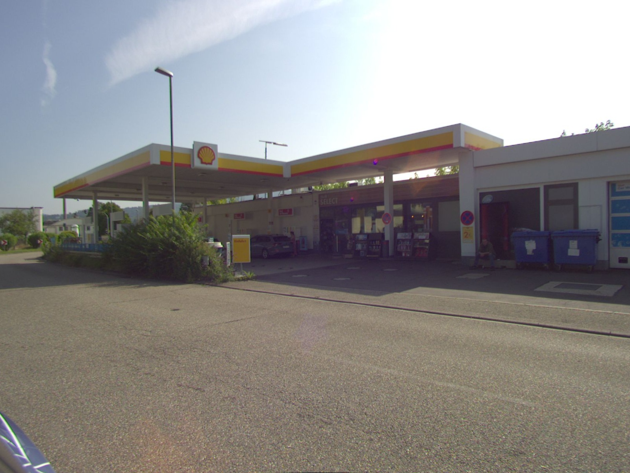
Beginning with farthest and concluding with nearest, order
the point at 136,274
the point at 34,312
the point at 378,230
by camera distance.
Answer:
the point at 378,230 → the point at 136,274 → the point at 34,312

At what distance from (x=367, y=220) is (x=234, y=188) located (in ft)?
29.4

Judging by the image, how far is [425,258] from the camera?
743 inches

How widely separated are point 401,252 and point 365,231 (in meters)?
5.75

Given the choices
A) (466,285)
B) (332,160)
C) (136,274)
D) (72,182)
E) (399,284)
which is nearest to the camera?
(466,285)

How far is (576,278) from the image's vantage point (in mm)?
11558

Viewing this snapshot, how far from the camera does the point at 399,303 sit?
9200 millimetres

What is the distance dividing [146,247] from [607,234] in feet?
54.8

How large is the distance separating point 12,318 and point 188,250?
21.4 ft

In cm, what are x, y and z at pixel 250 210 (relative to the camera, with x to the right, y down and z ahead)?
(-497, -192, 3030)

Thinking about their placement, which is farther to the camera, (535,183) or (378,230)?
(378,230)

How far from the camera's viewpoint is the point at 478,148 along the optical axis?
51.2 feet

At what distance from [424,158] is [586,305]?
1019 cm

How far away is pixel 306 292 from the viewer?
11.4 m

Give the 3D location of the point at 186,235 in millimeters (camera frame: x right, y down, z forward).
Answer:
(-4737, -52, 14600)

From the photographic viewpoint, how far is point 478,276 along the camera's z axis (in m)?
13.1

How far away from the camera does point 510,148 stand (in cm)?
1417

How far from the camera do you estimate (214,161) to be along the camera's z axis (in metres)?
18.5

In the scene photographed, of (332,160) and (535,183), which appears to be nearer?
(535,183)

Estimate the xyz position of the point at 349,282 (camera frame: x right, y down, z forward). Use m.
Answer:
(1.19, 1.51, 13.37)

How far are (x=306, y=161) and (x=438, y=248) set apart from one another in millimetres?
8022

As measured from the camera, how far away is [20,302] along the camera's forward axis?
1031 cm

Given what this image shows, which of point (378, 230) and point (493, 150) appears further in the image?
point (378, 230)
